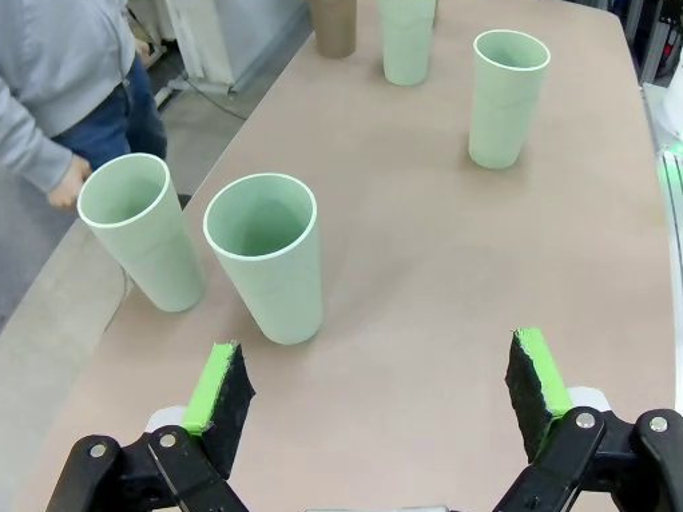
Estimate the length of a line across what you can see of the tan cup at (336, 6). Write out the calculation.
True span ≈ 7.4 cm
Opposite edges: (310, 6), (356, 6)
Span in pixels = 356 − 310 = 46 px
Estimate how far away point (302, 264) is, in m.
0.371
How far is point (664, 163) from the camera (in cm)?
77.6
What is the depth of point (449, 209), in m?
0.568
